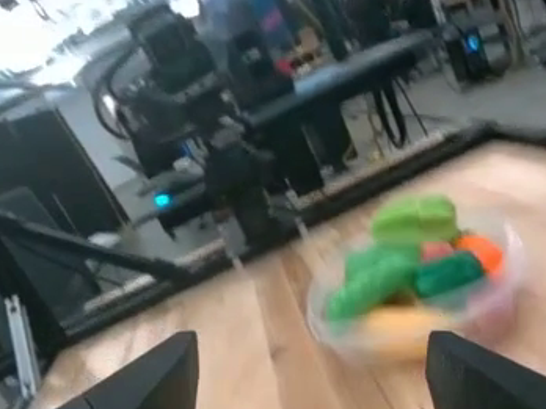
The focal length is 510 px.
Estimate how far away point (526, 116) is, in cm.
339.5
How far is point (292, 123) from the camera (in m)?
1.121
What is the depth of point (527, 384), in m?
0.079
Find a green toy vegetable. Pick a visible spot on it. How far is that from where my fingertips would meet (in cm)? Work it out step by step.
Where the fingertips would meet: at (315, 350), depth ≈ 10.9 cm
Green toy vegetable: at (414, 220), depth ≈ 43.8 cm
Ahead = object depth - fingertip depth = 43.8 - 10.9 = 32.9 cm
Right of the fingertips ≈ 11.7 cm
Down from the fingertips ≈ -5.6 cm
Straight-line distance = √(ahead² + right² + down²) = √(32.9² + 11.7² + (-5.6)²) = 35.4 cm
